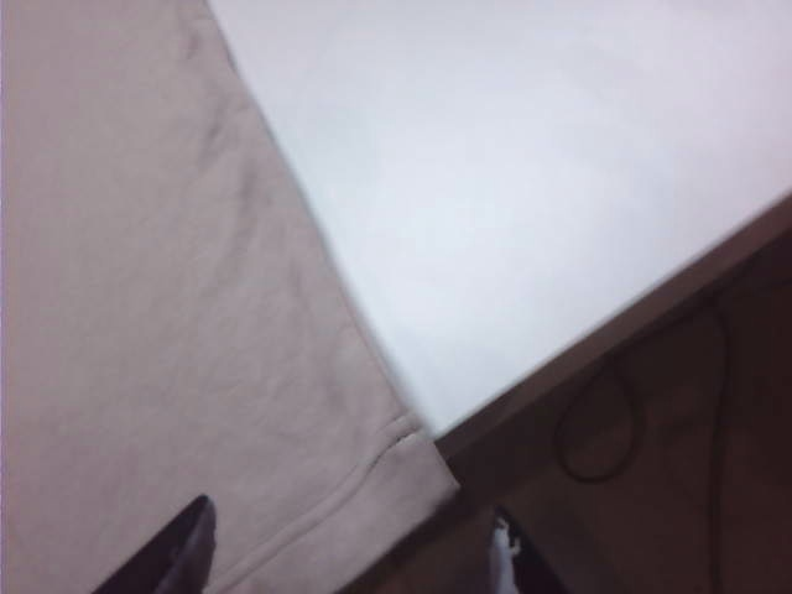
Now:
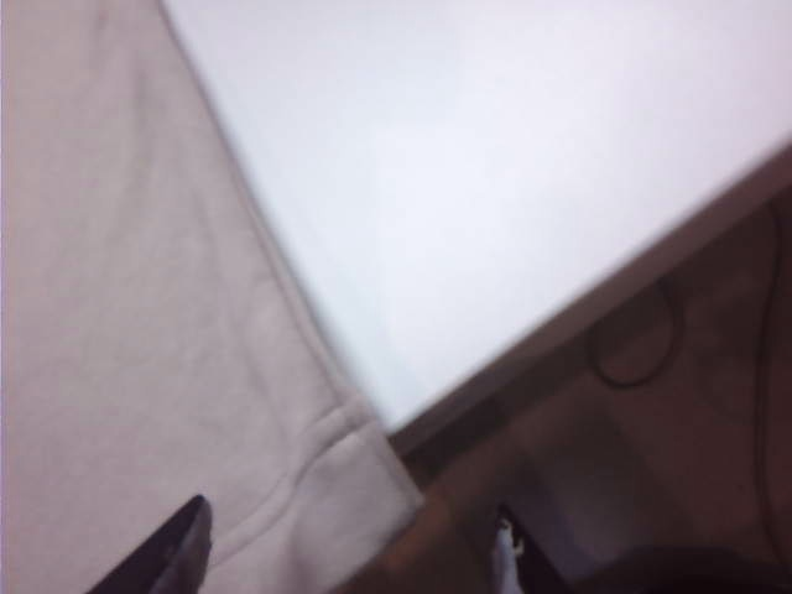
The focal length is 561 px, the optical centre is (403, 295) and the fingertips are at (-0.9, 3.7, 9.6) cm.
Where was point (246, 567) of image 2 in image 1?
[316, 541]
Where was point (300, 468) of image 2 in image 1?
[373, 457]
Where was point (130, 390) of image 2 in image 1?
[212, 411]
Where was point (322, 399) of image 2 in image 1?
[392, 408]
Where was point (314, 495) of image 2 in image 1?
[384, 476]
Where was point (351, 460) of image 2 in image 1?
[412, 451]
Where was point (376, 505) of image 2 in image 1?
[427, 482]
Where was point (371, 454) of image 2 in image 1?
[426, 448]
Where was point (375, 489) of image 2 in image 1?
[428, 472]
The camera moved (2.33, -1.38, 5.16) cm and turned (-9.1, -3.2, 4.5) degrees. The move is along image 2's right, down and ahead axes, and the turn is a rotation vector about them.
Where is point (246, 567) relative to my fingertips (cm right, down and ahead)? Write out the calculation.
Match in image 1: (316, 541)
Lens distortion: small
Corrected for the turn = (316, 541) rotated by (9.1, 3.2, -4.5) degrees = (367, 444)
Shift in y = 444 − 567 = -123 px
Pixels from centre = 444 − 295 = 149 px
Depth = (focal length × move down − pixels from centre × move ahead) ÷ shift = (561 × (-1.38) − 149 × 5.16) ÷ (-123) = (-774.18 − 768.84) ÷ (-123) = -1543.02 ÷ (-123) = 12.5 cm
Right of the camera = (x − centre x) × depth ÷ focal length = (246 − 403) × 12.5 ÷ 561 = -3.5 cm
Down from the camera = (y − centre y) × depth ÷ focal length = (567 − 295) × 12.5 ÷ 561 = 6.1 cm
Offset = (right, down, depth) − fingertips = (-3.5, 6.1, 12.5) − (-0.9, 3.7, 9.6) = (-2.6, 2.4, 2.9) cm
Between the fingers? no
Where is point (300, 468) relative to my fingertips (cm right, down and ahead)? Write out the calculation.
Match in image 1: (373, 457)
Lens distortion: small
Corrected for the turn = (373, 457) rotated by (9.1, 3.2, -4.5) degrees = (414, 364)
Shift in x = 414 − 300 = 114 px
Pixels from centre = 414 − 403 = 11 px
Depth = (focal length × move right − pixels from centre × move ahead) ÷ shift = (561 × 2.33 − 11 × 5.16) ÷ 114 = (1307.13 − 56.76) ÷ 114 = 1250.37 ÷ 114 = 11.0 cm
Right of the camera = (x − centre x) × depth ÷ focal length = (300 − 403) × 11.0 ÷ 561 = -2.0 cm
Down from the camera = (y − centre y) × depth ÷ focal length = (468 − 295) × 11.0 ÷ 561 = 3.4 cm
Offset = (right, down, depth) − fingertips = (-2.0, 3.4, 11.0) − (-0.9, 3.7, 9.6) = (-1.1, -0.3, 1.4) cm
Between the fingers? maybe
